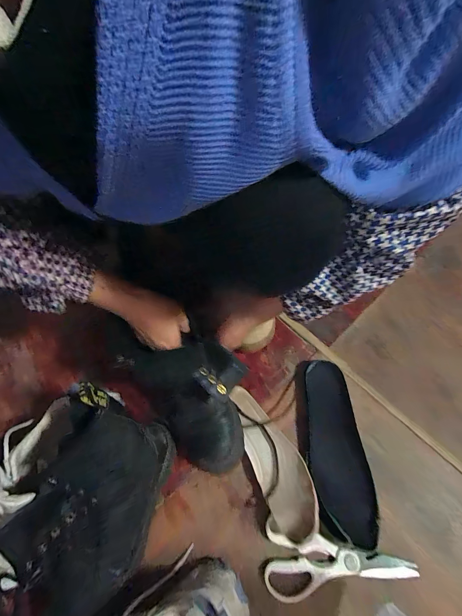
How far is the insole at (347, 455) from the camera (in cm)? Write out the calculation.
Edges: (312, 360), (364, 550)
True size ≈ 30.4 cm
Apparent size = √((364 − 312)² + (550 − 360)²) = 197 px
Focal length ≈ 280 px
Depth = focal length × true size / apparent size = 280 × 30.4 / 197 = 43.2 cm
